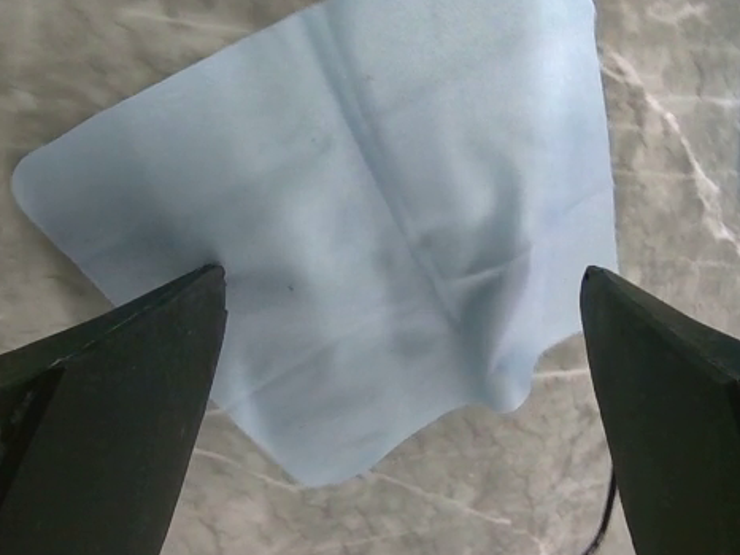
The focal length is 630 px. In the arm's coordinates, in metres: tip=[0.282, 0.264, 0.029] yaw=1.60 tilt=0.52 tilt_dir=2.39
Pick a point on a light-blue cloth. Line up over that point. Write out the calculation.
Light-blue cloth: pixel (386, 161)
Going straight down, the gripper lands at: (375, 244)
Gap right in the picture ~ 0.004 m
Gap up in the picture ~ 0.024 m
Picture right, in the arm's axes = (cos(yaw), sin(yaw)) = (cos(1.60), sin(1.60)) = (-0.029, 1.000)
Picture up, in the arm's axes = (-sin(yaw), cos(yaw)) = (-1.000, -0.029)
Move = gap right * picture right + gap up * picture up = 0.004 * (-0.029, 1.000) + 0.024 * (-1.000, -0.029) = (-0.024, 0.003) m
Target = tip + move = (0.282, 0.264) + (-0.024, 0.003) = (0.258, 0.267) m
Length of the move = sqrt((-0.024)**2 + 0.003**2) = 0.024 m
Lined up before the move (within 0.02 m)? 0.024 >= 0.02, so no
